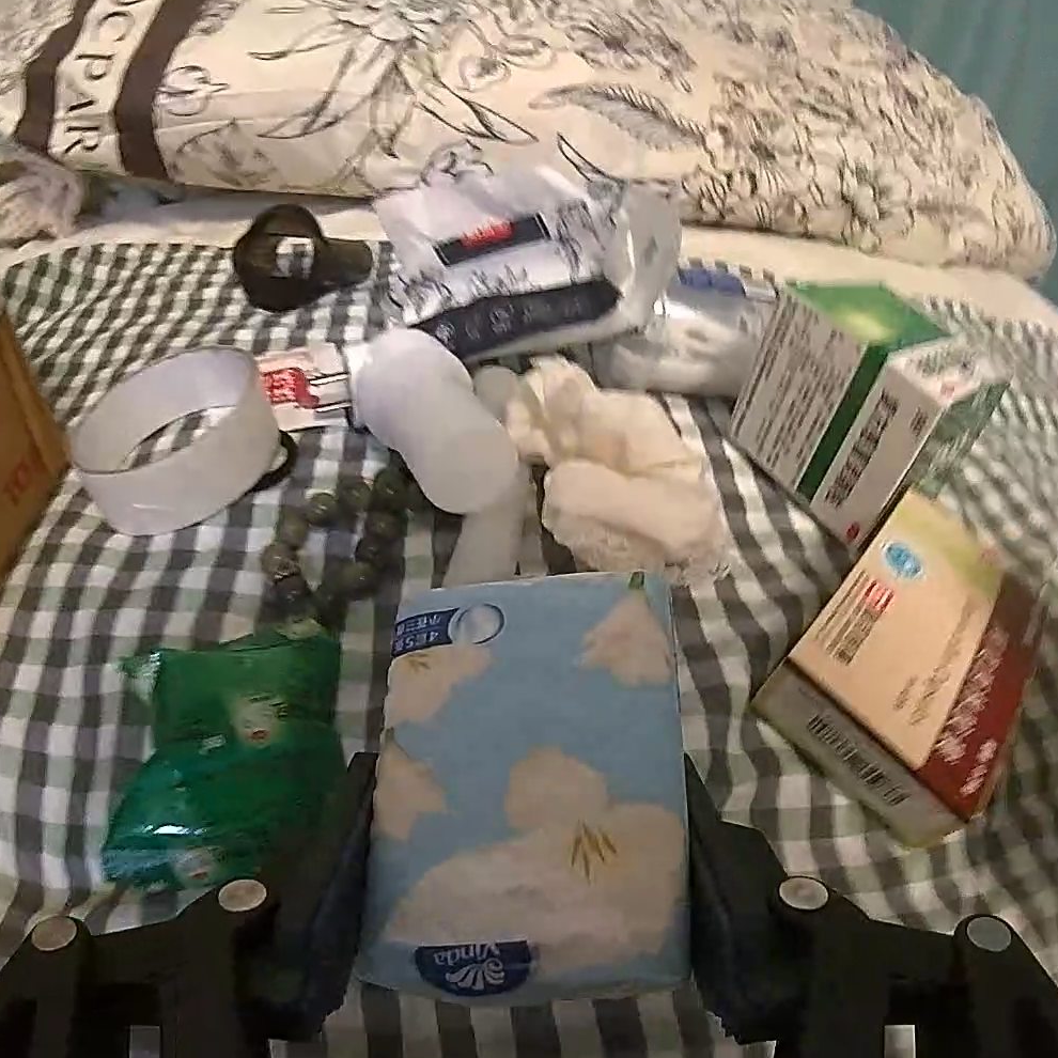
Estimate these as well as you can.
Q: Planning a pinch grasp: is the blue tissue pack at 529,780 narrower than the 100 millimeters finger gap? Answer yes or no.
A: yes
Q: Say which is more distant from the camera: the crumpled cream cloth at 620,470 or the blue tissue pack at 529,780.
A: crumpled cream cloth
